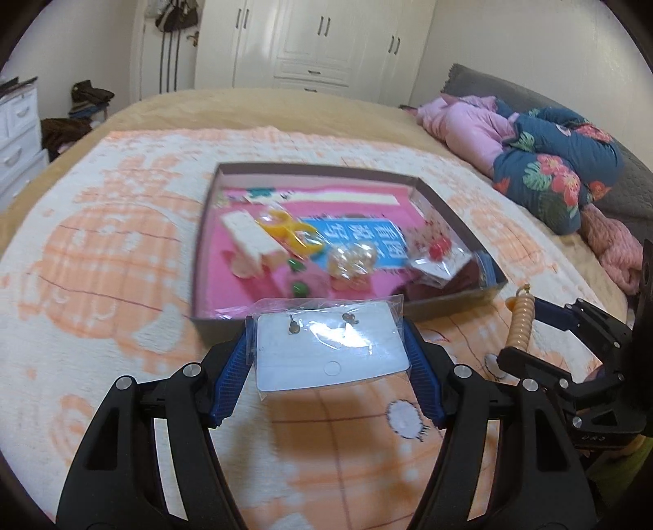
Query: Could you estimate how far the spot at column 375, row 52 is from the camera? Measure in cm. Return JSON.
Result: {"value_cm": 193.0}
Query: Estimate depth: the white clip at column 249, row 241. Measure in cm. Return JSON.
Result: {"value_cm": 18.8}
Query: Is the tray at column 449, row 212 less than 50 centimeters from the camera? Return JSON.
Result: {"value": true}
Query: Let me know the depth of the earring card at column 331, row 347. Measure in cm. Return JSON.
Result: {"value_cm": 10.2}
